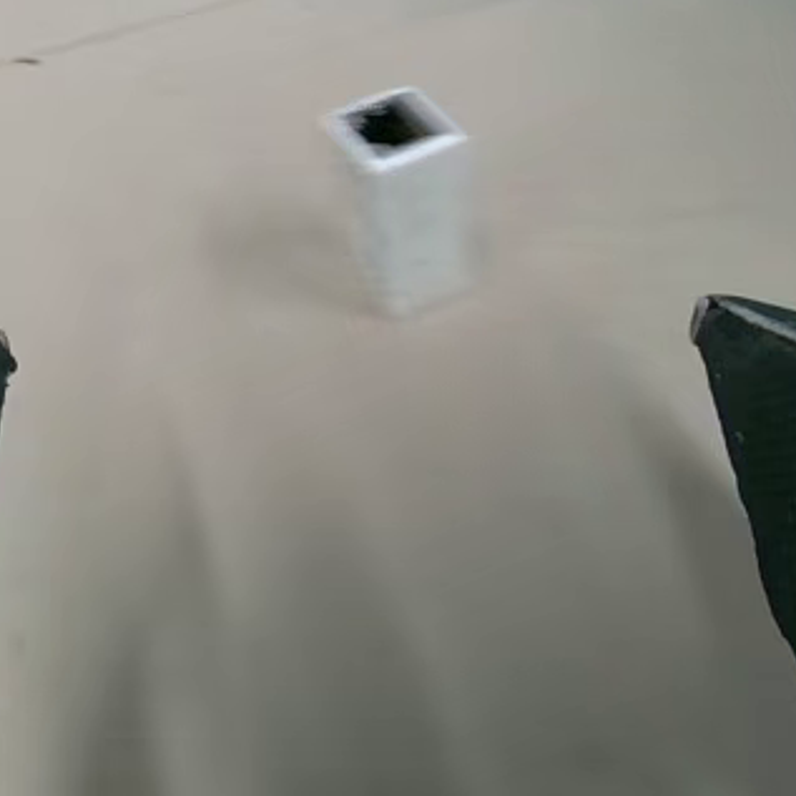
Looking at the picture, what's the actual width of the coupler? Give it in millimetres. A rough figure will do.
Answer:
~18 millimetres.
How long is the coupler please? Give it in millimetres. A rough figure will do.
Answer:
~37 millimetres.
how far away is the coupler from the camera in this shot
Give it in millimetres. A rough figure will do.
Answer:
~158 millimetres.
